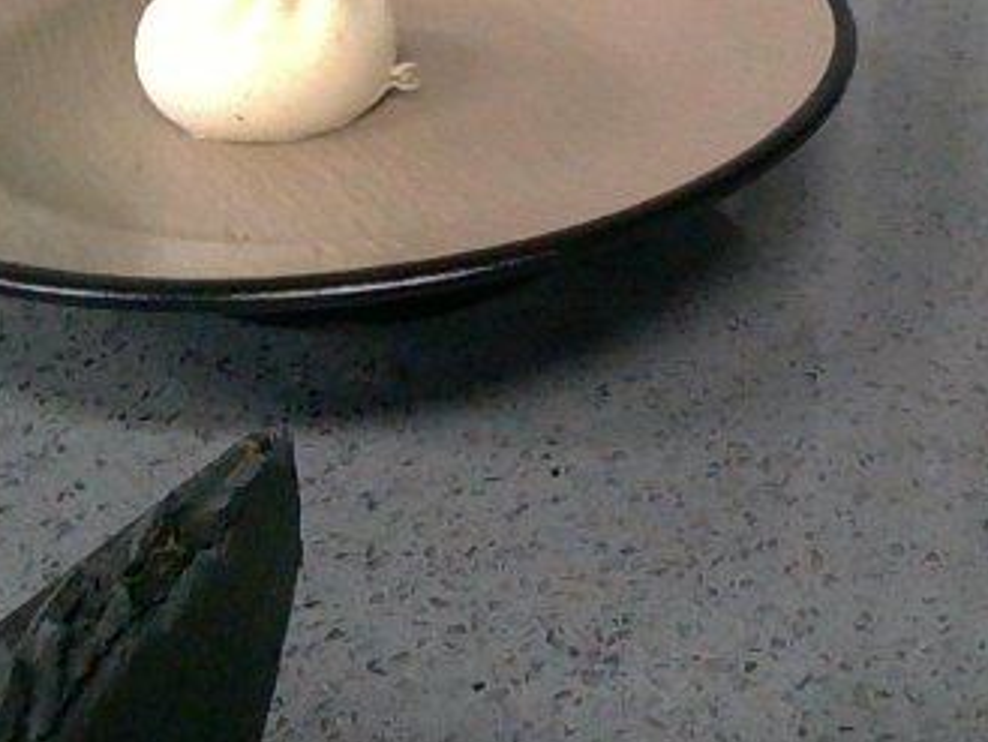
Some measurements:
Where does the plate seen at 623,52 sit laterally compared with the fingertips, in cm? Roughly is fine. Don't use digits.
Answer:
Left two centimetres
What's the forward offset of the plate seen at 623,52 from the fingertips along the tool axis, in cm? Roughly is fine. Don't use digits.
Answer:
Twenty centimetres
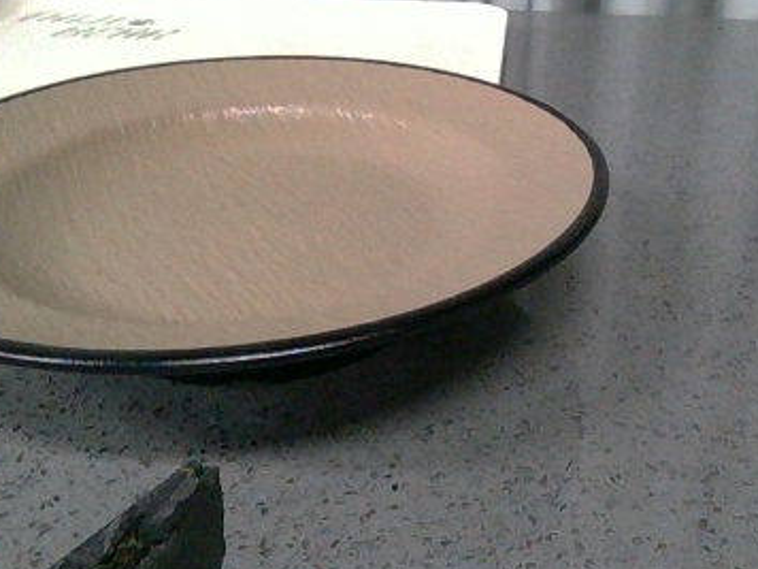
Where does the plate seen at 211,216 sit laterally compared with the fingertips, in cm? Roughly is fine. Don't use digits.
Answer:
Left ten centimetres
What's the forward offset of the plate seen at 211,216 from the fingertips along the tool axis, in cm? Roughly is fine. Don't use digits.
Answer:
Nineteen centimetres
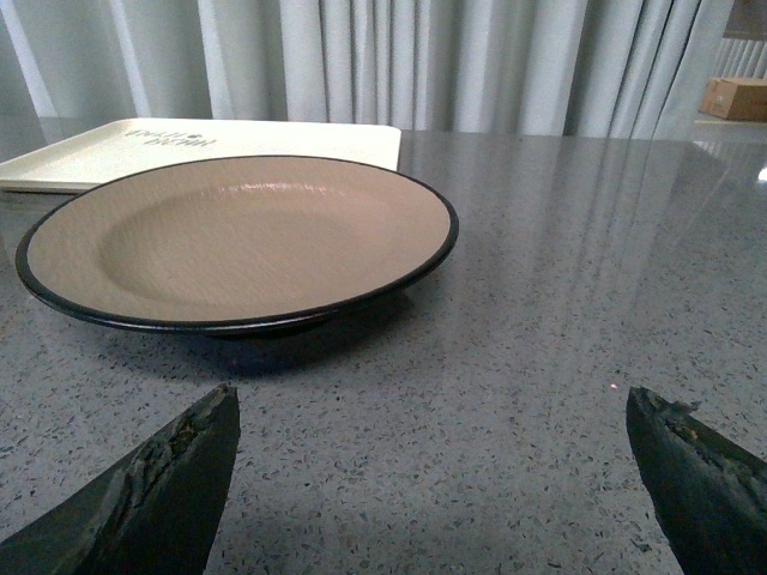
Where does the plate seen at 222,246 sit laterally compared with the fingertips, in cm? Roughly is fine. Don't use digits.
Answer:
Left eleven centimetres
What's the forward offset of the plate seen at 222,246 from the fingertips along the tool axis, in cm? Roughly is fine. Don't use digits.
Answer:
Nineteen centimetres
